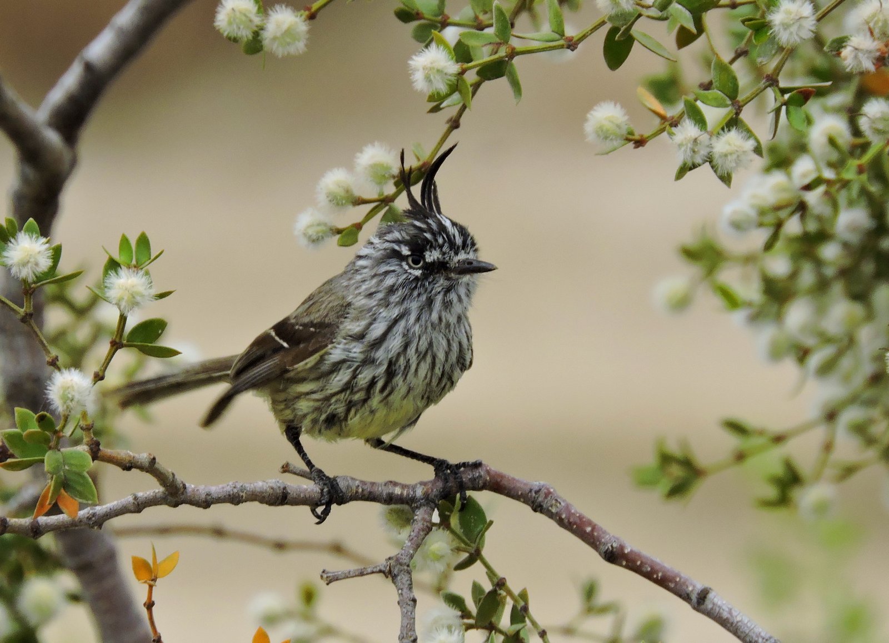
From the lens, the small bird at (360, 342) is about 349 mm away.
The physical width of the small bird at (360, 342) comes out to 54 mm.
